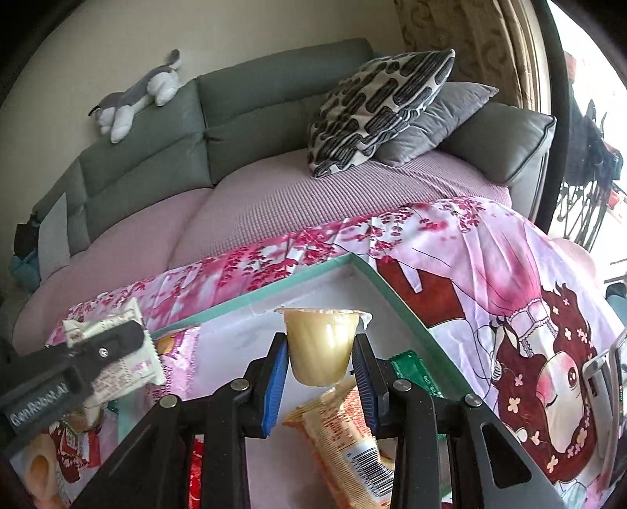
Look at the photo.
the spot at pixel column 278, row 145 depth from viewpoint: 77 centimetres
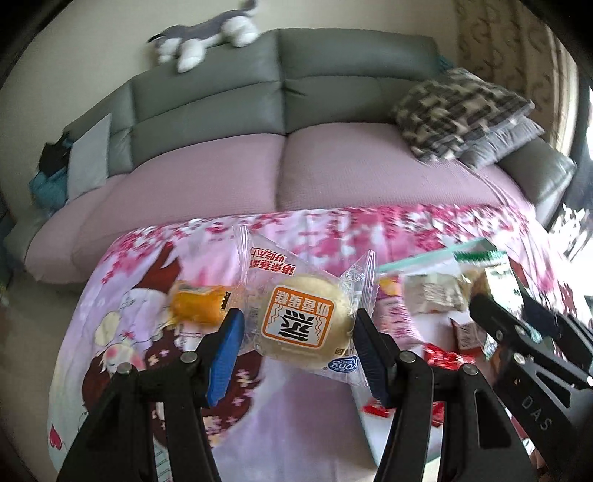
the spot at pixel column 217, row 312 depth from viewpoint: 25 centimetres
